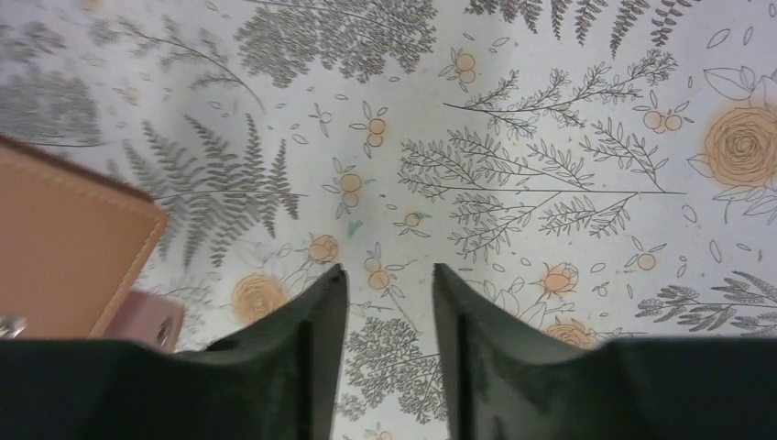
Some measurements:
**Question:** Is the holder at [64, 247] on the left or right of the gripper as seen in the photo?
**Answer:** Relative to the gripper, the holder at [64, 247] is on the left.

